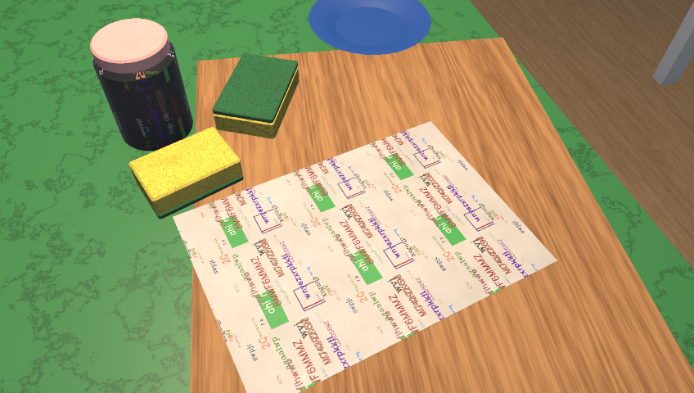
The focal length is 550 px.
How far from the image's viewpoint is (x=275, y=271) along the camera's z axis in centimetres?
49.5

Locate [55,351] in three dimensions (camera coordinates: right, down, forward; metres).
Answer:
(-0.234, 0.124, 0.444)

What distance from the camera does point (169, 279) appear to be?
1.603 ft

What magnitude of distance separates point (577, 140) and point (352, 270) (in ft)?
0.994

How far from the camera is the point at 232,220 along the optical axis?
530 millimetres

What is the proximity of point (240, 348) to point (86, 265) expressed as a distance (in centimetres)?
16.6

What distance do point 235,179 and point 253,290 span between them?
0.127 metres

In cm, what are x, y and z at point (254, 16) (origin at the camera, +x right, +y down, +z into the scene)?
(-12.5, -24.4, 75.2)

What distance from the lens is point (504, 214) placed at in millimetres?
543

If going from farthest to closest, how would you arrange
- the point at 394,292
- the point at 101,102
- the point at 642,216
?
the point at 101,102
the point at 642,216
the point at 394,292

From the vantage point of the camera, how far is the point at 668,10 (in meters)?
2.345

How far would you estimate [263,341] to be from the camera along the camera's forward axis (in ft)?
1.485

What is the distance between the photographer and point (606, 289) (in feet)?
1.612

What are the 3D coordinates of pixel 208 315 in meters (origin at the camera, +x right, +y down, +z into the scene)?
(-0.117, 0.100, 0.467)

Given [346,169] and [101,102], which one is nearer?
[346,169]

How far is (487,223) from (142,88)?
35.1 centimetres

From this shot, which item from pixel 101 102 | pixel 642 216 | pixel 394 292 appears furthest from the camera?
pixel 101 102

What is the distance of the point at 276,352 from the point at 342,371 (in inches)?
2.19

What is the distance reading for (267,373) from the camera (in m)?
0.436

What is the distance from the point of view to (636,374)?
17.40 inches

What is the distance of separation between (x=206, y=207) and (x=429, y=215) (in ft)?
0.712
